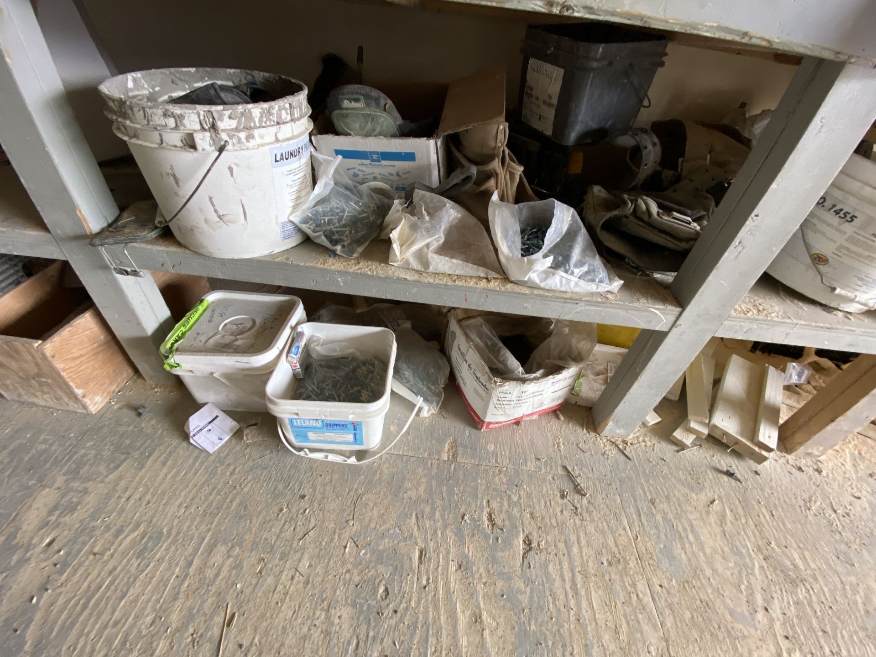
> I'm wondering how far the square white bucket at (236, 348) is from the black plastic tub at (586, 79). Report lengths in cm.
Around 69.5 centimeters.
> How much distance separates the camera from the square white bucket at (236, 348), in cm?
Around 81.1 centimeters.
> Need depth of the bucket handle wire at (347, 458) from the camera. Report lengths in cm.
Around 84.8 centimeters.
